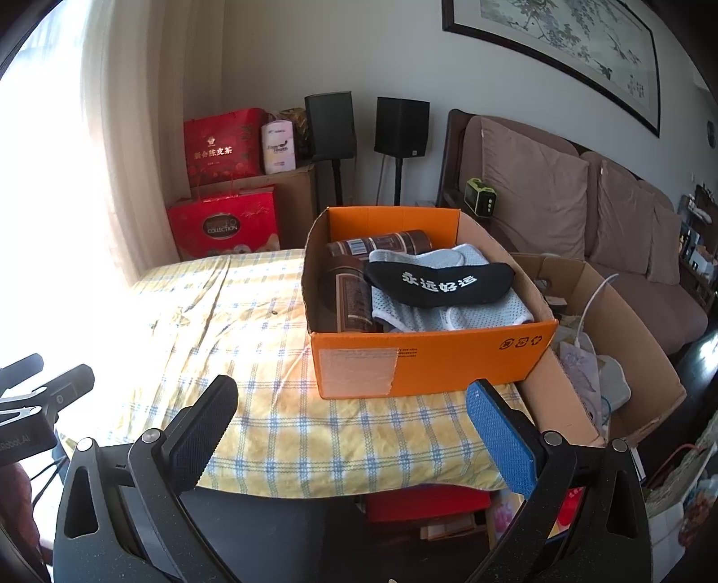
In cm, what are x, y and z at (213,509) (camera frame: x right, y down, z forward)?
(-13.2, 20.3, 18.2)

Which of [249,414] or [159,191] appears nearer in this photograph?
[249,414]

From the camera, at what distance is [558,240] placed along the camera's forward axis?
794 mm

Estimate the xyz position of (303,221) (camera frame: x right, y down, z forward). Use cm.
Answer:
(-14.9, -23.2, 81.5)

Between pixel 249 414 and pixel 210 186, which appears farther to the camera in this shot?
pixel 210 186

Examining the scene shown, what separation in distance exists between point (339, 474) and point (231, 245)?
0.690m

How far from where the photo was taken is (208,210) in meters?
0.652

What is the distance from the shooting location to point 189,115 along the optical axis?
0.601m

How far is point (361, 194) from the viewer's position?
109.8 cm

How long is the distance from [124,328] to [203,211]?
42.7 cm

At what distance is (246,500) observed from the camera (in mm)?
193

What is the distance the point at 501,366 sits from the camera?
0.243 meters

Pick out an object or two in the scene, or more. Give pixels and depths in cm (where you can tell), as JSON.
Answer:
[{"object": "larger brown carton", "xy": [628, 341]}, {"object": "brown sofa", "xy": [584, 215]}, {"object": "orange cardboard box", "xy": [431, 359], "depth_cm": 22.6}, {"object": "black eye mask", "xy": [438, 283], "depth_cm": 32.0}]

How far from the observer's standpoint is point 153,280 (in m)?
0.447

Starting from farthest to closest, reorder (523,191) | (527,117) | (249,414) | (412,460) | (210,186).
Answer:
(527,117) > (523,191) > (210,186) > (249,414) > (412,460)

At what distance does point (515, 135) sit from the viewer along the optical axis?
754mm

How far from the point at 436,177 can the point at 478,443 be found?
111.3 centimetres

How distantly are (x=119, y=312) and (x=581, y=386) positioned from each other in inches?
28.89
